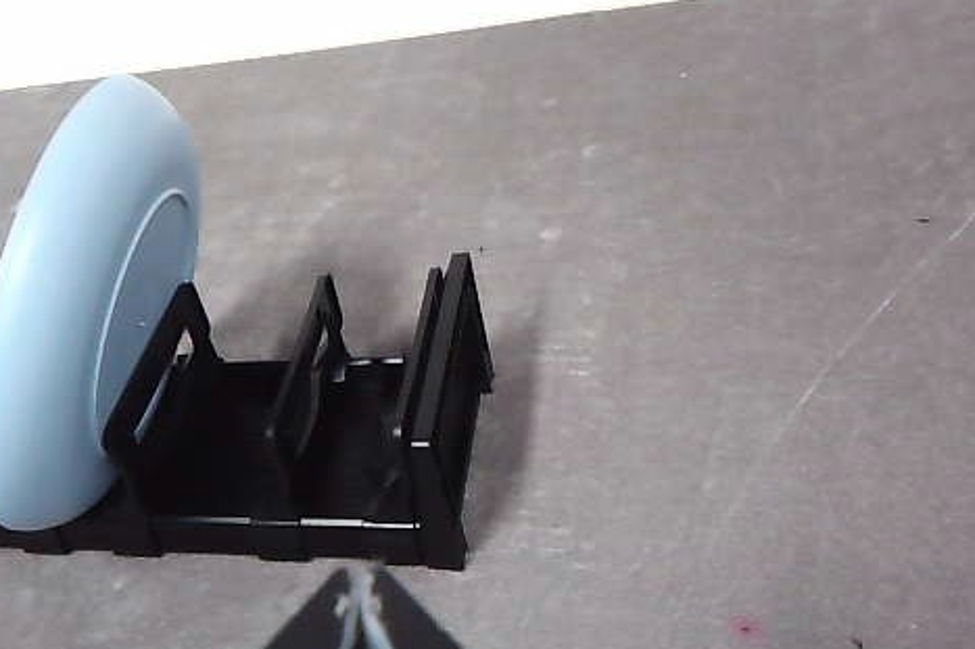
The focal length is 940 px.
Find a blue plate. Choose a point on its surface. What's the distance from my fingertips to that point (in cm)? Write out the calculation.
Where the fingertips would meet: pixel (360, 592), depth ≈ 13.4 cm
Blue plate: pixel (101, 245), depth ≈ 33.5 cm
Ahead = object depth - fingertip depth = 33.5 - 13.4 = 20.1 cm
Right of the fingertips ≈ -9.2 cm
Down from the fingertips ≈ -8.5 cm
Total distance = √(ahead² + right² + down²) = √(20.1² + (-9.2)² + (-8.5)²) = 23.7 cm
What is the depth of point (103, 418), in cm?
38.9
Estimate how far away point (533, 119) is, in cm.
62.7
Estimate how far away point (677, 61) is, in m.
0.63
